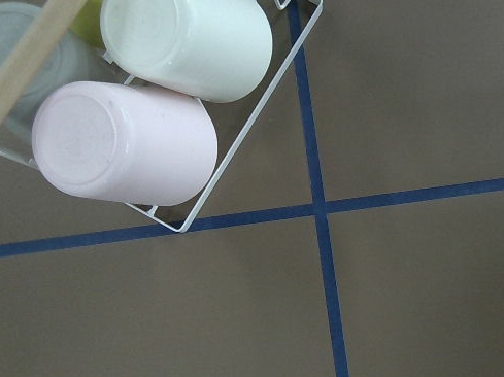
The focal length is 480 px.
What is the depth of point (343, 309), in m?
0.379
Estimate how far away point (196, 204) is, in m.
0.385
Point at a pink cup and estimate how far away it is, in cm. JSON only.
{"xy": [110, 142], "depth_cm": 22.7}
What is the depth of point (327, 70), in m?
0.407
